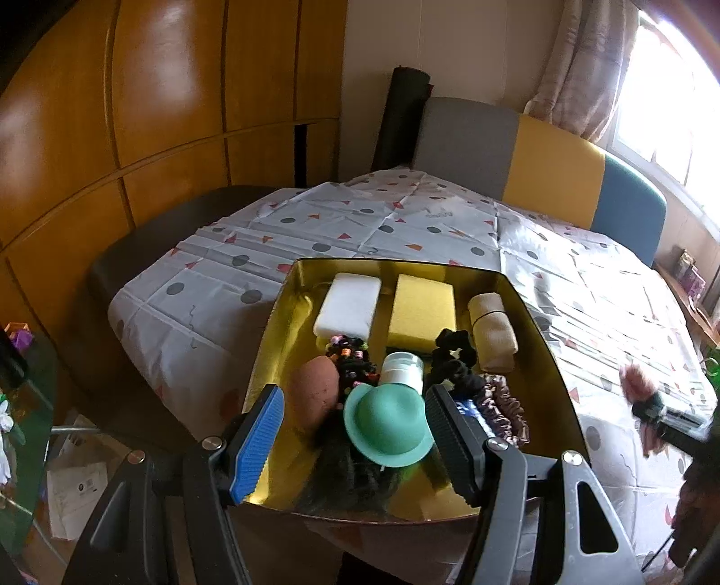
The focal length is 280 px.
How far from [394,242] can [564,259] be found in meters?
0.456

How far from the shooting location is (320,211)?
0.565m

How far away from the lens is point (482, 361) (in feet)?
0.891

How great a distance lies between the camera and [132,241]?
0.491m

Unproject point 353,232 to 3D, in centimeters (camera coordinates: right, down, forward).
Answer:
(-0.1, -15.0, 49.6)

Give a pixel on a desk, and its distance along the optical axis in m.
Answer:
[360,224], 0.521 m

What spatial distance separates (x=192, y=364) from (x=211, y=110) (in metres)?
0.820

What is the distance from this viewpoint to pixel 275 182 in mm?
1039

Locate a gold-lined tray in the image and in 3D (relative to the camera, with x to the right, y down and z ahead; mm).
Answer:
(534,370), at (195, 60, 249)

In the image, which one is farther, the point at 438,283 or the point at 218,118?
the point at 218,118

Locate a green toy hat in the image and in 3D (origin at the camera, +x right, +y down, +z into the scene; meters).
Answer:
[386, 425], at (0.023, 0.077, 0.179)

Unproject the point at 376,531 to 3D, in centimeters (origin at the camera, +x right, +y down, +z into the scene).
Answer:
(1.7, 17.0, 16.7)

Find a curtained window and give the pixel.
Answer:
(652, 90)

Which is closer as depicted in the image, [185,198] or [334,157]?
[185,198]

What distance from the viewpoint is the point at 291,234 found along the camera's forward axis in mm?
485

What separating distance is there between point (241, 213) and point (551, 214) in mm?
1028

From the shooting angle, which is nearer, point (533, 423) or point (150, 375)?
point (533, 423)

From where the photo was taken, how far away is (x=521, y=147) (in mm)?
743

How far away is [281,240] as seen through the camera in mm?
464

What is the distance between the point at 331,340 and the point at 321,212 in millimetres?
384

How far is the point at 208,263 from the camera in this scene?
0.409 metres

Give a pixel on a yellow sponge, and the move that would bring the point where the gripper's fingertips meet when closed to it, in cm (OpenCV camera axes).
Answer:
[422,312], offset (7.3, -3.7, 15.9)

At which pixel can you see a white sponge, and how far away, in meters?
(347, 306), 0.306 meters
